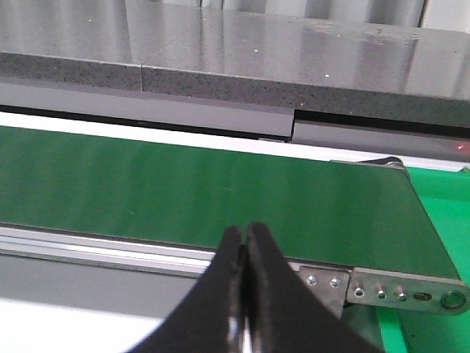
How should the jaws travel relative to themselves to get to the metal bracket @ x=393, y=291? Round it. 4 inches right / 5 inches down / 5 inches forward
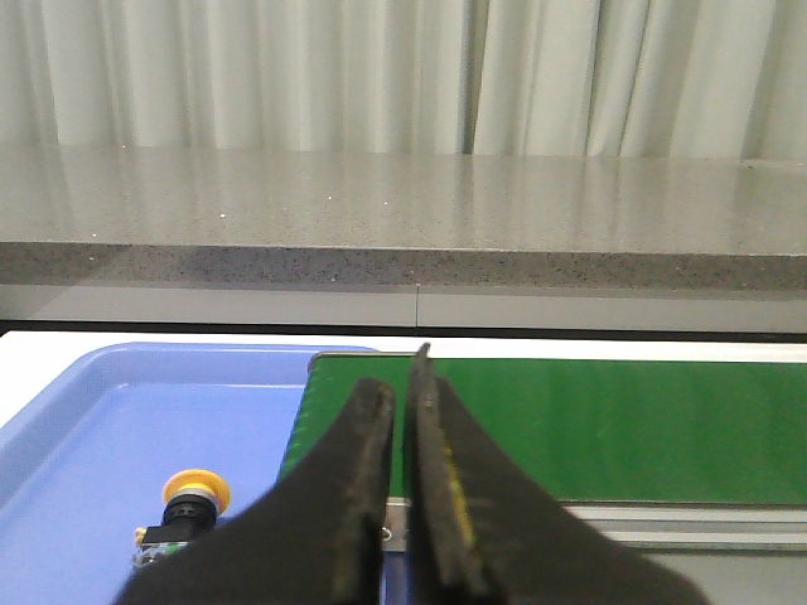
How should the jaws travel relative to themselves to get to the button @ x=189, y=506? Round it. 5 inches left / 7 inches down / 7 inches forward
